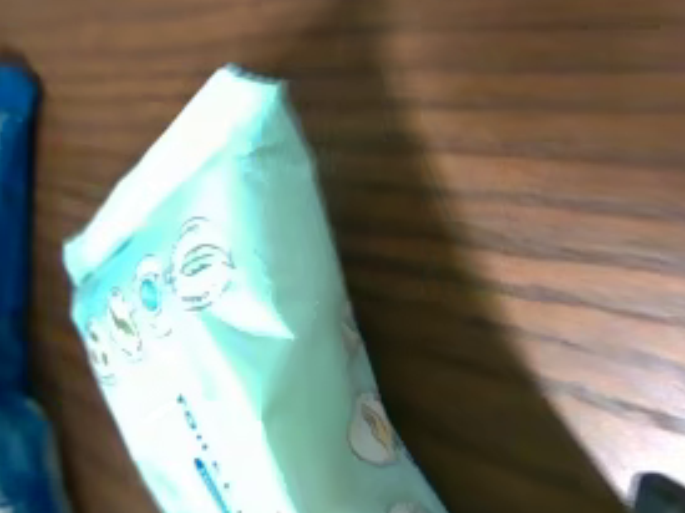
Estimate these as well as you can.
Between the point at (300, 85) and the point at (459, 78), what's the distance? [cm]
roughly 3.2 centimetres

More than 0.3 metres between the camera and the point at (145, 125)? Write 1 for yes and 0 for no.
0

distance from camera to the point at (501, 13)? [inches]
roughly 4.6 inches

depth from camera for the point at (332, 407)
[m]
roughly 0.121 metres

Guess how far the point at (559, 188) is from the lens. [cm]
roughly 11.7 centimetres

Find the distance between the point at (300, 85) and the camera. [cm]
roughly 14.4 centimetres

